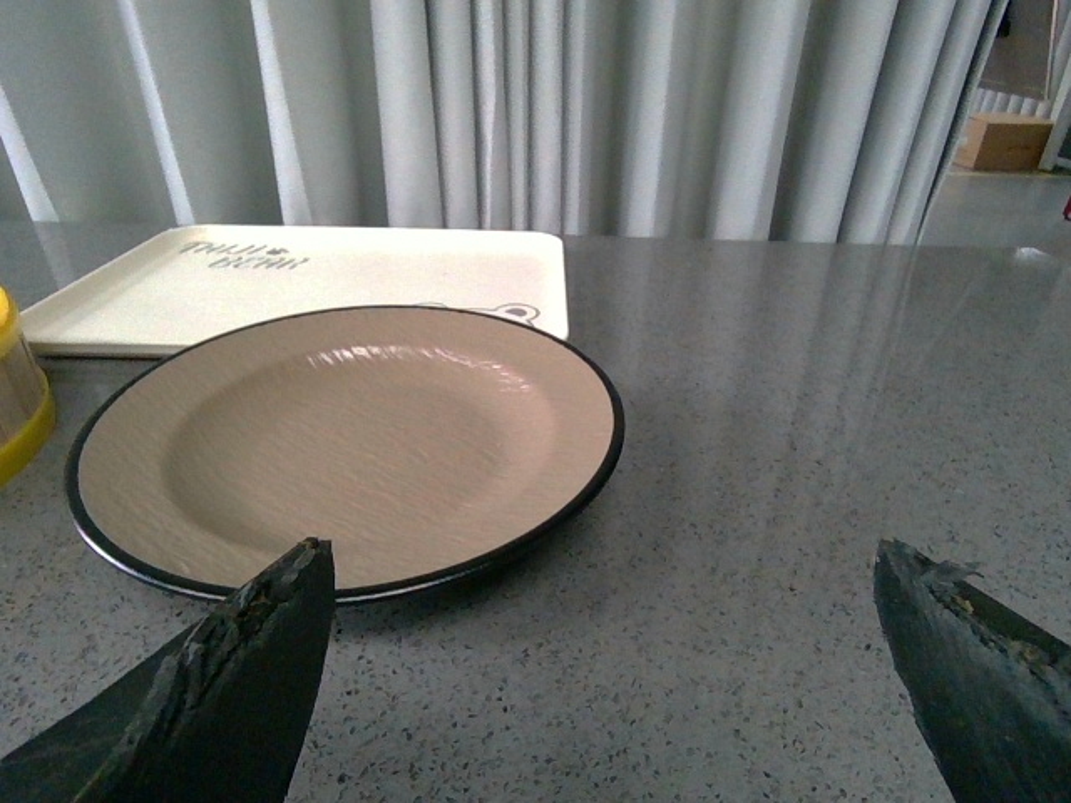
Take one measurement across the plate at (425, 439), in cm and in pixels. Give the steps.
Physical size ≈ 21.1 cm
Opposite edges: (71, 454), (618, 454)
Apparent size = 618 - 71 = 547 px
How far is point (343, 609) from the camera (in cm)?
25.5
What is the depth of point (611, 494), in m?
0.323
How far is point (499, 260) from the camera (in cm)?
61.1
